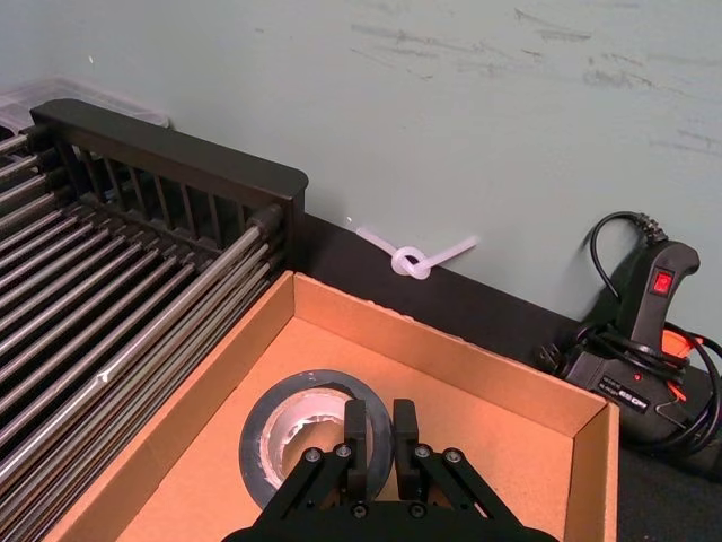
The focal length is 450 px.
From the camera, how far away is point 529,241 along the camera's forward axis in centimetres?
30.1

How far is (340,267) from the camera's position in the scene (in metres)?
0.349

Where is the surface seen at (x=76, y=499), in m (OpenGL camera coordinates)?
(-0.118, -0.091, -0.181)

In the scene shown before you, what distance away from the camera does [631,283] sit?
24.8 centimetres

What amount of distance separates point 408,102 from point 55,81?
0.387 meters

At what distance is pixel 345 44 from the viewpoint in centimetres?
28.4

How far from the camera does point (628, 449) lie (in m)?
0.251

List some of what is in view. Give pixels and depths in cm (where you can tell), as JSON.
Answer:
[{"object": "silver tape", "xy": [296, 421]}, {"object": "knotted white tie", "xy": [412, 263]}, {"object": "brown box", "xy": [446, 353], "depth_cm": 26.2}, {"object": "cable", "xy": [644, 347]}]

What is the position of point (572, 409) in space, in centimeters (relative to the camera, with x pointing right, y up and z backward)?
(11.4, -7.2, -24.1)

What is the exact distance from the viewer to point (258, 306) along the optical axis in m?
0.258

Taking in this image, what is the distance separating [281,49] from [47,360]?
25.1 centimetres

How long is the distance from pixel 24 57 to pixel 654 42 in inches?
22.93

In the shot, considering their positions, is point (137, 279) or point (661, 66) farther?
point (137, 279)

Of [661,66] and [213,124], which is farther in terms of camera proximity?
[213,124]

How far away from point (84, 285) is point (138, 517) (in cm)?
15.9

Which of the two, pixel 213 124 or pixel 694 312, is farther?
pixel 213 124

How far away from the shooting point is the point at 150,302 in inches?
11.33

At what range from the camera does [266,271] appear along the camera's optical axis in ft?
0.906
